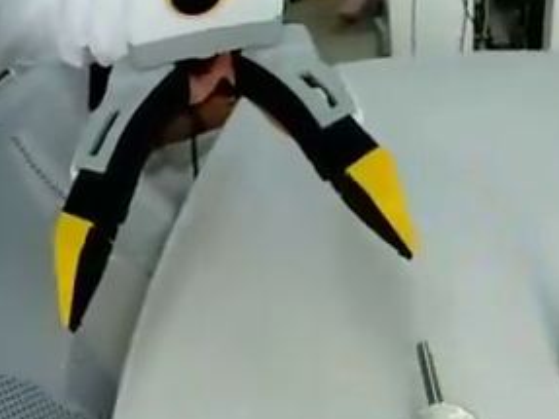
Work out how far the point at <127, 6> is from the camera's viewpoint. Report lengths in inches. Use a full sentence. The point at <127, 6> sits 6.4 in from the camera.
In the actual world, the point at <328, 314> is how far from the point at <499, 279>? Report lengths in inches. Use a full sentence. Measured point to point, the point at <328, 314> and the point at <499, 279> are 3.6 in apart.
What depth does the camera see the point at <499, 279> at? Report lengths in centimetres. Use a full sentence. Relative to the camera, the point at <499, 279> sits at a depth of 18.8 cm.
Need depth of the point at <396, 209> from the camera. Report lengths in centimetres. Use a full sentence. The point at <396, 209> sits 16.9 cm from the camera.
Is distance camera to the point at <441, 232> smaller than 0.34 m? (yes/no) Yes
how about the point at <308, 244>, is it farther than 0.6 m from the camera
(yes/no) No
